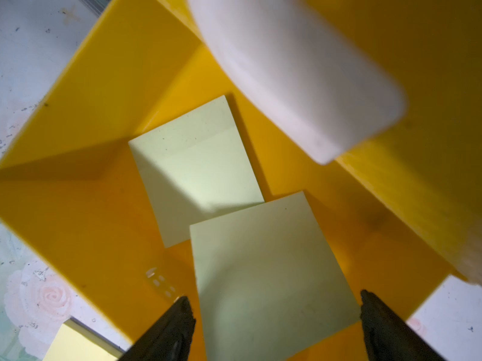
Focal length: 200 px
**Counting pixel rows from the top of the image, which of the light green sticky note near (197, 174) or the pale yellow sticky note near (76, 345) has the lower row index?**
The light green sticky note.

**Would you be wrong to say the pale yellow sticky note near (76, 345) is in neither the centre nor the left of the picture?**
Yes.

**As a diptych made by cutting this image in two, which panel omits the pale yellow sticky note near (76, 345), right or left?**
Right.

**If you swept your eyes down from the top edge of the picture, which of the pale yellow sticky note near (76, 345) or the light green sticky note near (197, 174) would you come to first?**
The light green sticky note.

